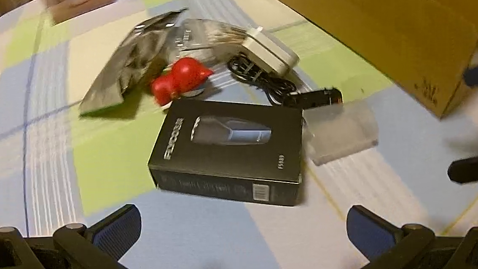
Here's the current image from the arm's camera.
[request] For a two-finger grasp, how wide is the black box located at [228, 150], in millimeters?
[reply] 88 millimeters
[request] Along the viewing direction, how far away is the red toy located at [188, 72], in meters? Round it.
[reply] Estimated at 0.34 meters.
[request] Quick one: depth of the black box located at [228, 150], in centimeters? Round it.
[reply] Estimated at 26 centimeters.
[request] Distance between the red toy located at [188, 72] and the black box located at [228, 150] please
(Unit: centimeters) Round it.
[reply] It comes to 13 centimeters.
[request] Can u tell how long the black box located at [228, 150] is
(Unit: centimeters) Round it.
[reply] around 13 centimeters
